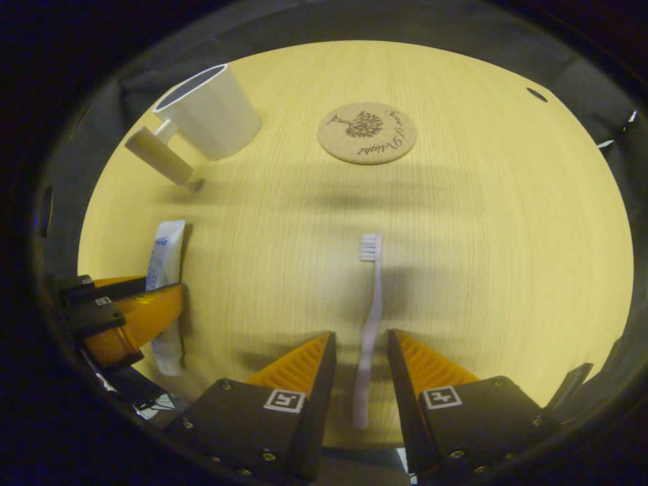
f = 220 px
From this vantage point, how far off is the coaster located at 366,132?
16.8 cm.
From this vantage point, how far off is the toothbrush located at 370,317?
13.4 cm, roughly.
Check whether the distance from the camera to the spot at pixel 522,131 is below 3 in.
Nope
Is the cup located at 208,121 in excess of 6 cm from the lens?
Yep
